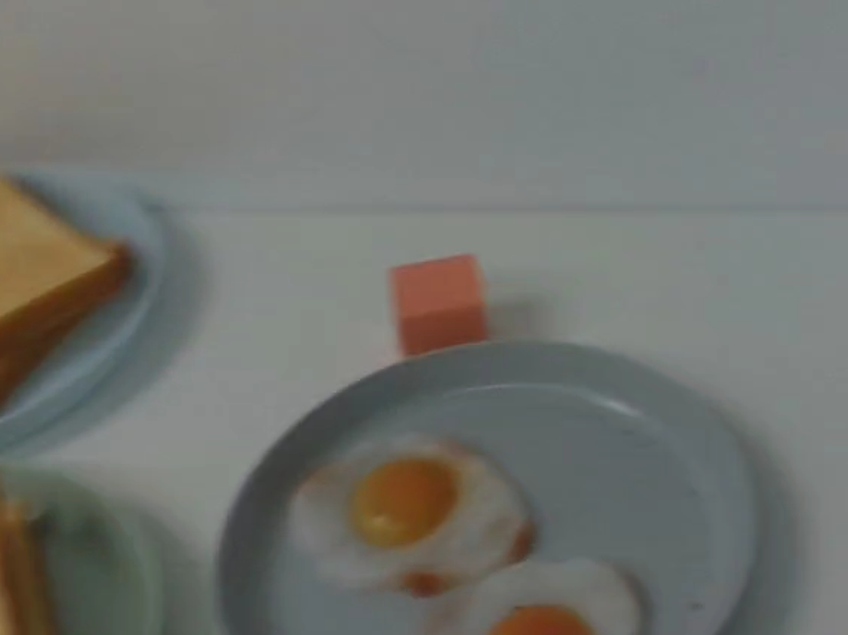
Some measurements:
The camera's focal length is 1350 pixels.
[request] What depth would a depth sensor at the camera report for the grey plate at [615, 449]? A rough figure will do.
[reply] Approx. 516 mm.
[request] Determine whether the orange cube at [436, 286] is narrower than 50 mm.
[reply] Yes.
[request] distance from the orange cube at [436, 286] to the grey plate at [615, 449]? A rough figure will do.
[reply] Approx. 102 mm.
[request] Depth reading at the orange cube at [436, 286]? A rough figure will do.
[reply] Approx. 549 mm.
